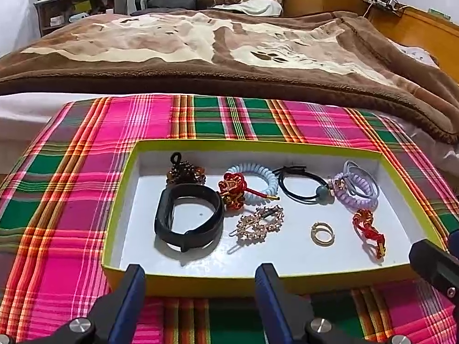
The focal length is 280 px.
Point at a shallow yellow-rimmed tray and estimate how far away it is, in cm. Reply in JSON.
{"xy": [222, 268], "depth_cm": 20.5}
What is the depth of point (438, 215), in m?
0.250
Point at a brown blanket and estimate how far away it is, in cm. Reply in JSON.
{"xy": [334, 58], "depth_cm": 98.8}
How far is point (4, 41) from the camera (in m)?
1.387
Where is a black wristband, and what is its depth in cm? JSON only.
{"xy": [199, 237], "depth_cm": 20.9}
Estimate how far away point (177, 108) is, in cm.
38.8
